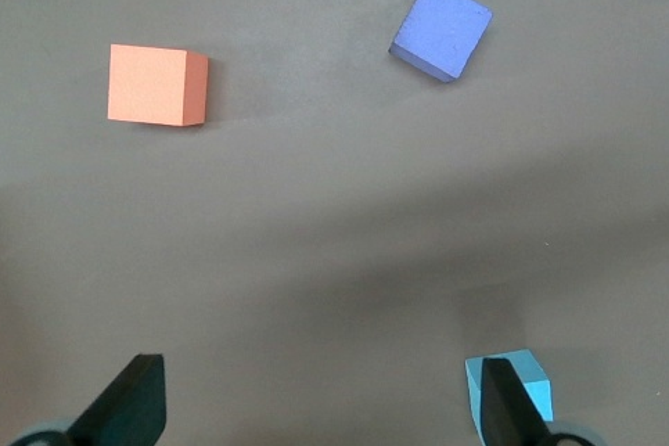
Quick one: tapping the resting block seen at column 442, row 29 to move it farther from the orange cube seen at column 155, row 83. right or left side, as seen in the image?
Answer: left
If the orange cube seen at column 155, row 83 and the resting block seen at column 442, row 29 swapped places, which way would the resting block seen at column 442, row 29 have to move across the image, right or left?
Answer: left
